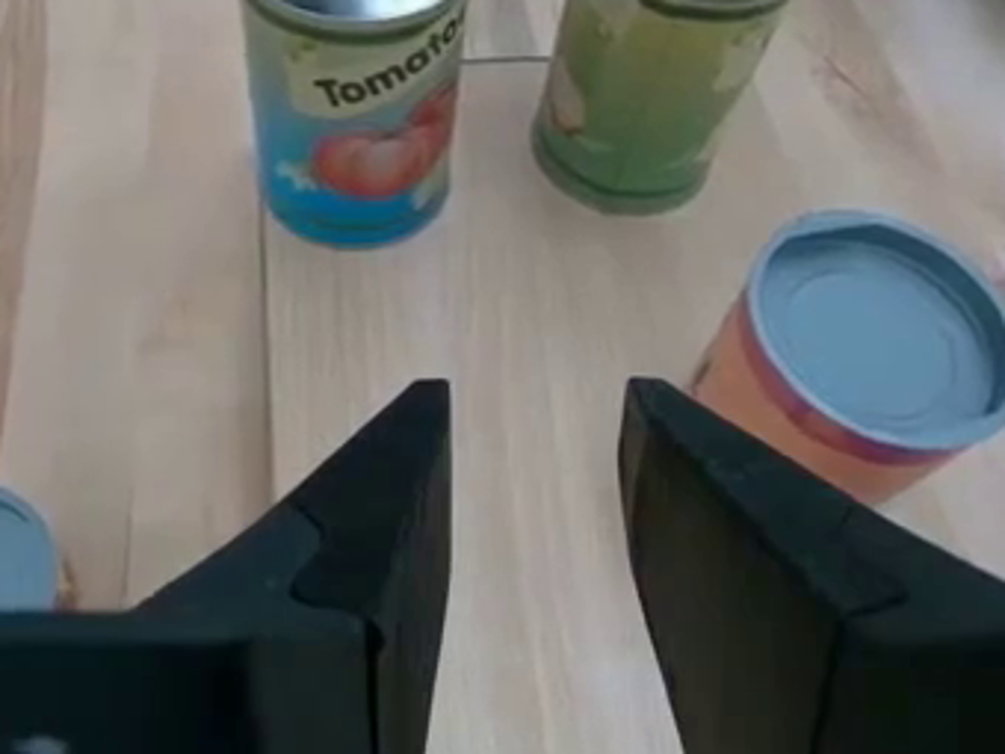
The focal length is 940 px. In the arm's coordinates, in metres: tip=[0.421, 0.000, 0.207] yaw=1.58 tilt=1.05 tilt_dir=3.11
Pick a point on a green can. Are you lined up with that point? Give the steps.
Green can: pixel (678, 34)
Spot straight below the gripper: (450, 743)
Offset right in the image ≈ 0.059 m
Offset up in the image ≈ 0.168 m
Image right, in the arm's axes = (cos(yaw), sin(yaw)) = (cos(1.58), sin(1.58)) = (-0.009, 1.000)
Image up, in the arm's axes = (-sin(yaw), cos(yaw)) = (-1.000, -0.009)
Move = offset right · image right + offset up · image up = 0.059 · (-0.009, 1.000) + 0.168 · (-1.000, -0.009) = (-0.169, 0.057) m
Goal = tip + move = (0.421, 0.000) + (-0.169, 0.057) = (0.252, 0.057) m
Distance to move = √((-0.169)² + 0.057²) = 0.178 m
Lined up (within 0.02 m)? 0.178 ≥ 0.02, so no
